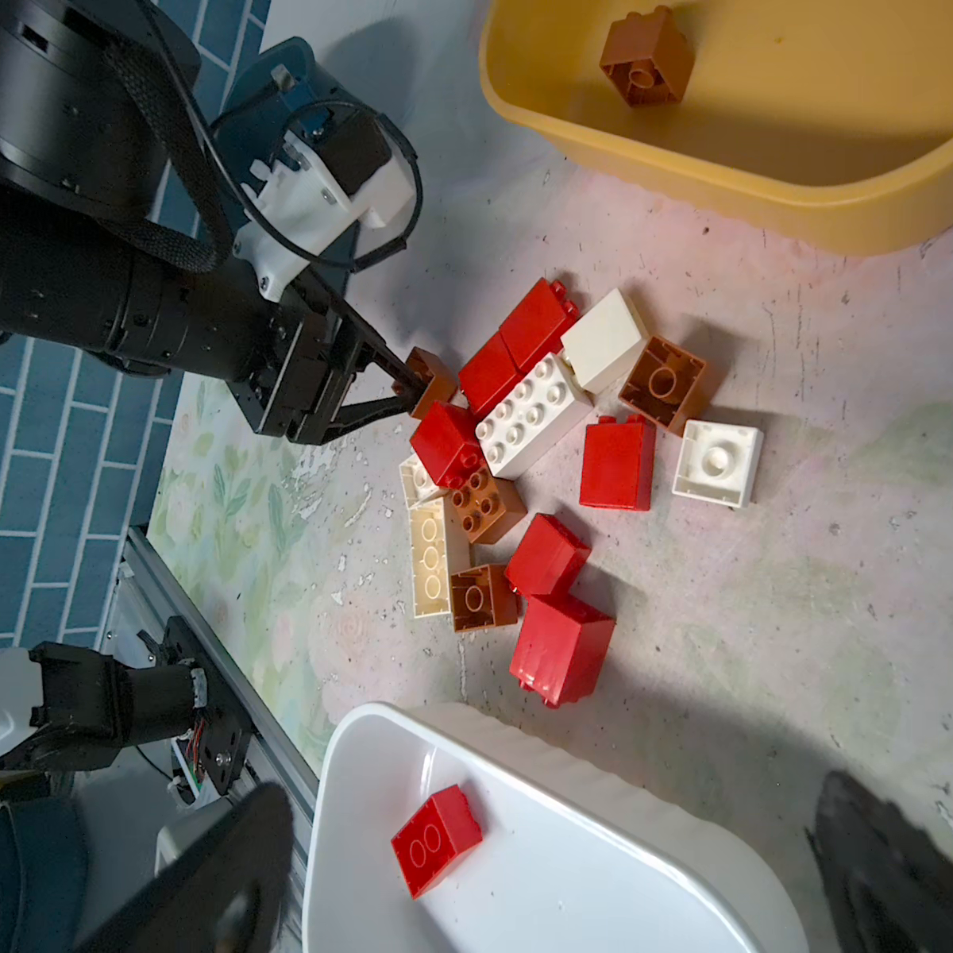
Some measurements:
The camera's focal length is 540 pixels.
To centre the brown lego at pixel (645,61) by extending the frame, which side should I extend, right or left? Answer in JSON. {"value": "right"}
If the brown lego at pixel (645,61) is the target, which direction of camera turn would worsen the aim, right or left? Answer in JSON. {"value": "left"}
